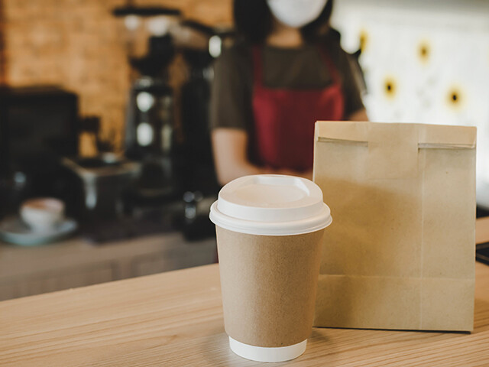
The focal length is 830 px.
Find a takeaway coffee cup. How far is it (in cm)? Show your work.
Location: (270, 262)
Edges: (267, 360), (271, 175)
Size in the image = √((271 − 267)² + (360 − 175)²) = 185 px
True size ≈ 13.6 cm
Distance from the camera = focal length × true size / size in the image = 830 × 13.6 / 185 = 61.0 cm
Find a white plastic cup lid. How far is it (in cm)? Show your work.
Location: (270, 206)
Edges: (212, 205), (328, 208)
Size in the image = √((328 − 212)² + (208 − 205)²) = 116 px
True size ≈ 8.4 cm
Distance from the camera = focal length × true size / size in the image = 830 × 8.4 / 116 = 60.1 cm
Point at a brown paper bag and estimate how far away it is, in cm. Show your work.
Location: (396, 225)
Edges: (392, 125), (401, 328)
Size in the image = √((401 − 392)² + (328 − 125)²) = 203 px
True size ≈ 16.0 cm
Distance from the camera = focal length × true size / size in the image = 830 × 16.0 / 203 = 65.4 cm
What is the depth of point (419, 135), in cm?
64.9
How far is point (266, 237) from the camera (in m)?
0.594
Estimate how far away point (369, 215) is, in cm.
65.5
